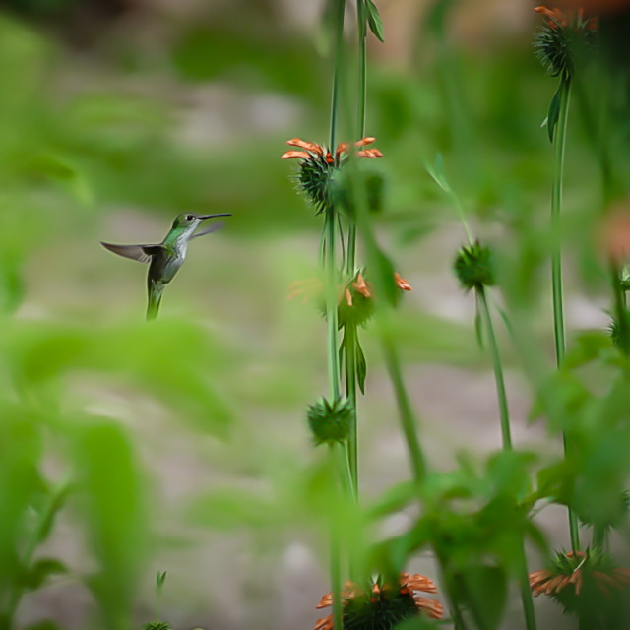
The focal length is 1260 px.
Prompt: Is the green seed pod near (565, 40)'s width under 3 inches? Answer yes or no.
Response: yes

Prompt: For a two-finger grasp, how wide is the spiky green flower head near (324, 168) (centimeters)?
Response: 7 centimeters

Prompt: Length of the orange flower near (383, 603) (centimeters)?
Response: 9 centimeters

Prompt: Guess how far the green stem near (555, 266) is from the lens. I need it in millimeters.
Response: 903 millimeters

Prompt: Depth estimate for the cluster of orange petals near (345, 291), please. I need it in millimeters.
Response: 882 millimeters

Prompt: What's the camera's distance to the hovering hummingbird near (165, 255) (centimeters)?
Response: 99 centimeters

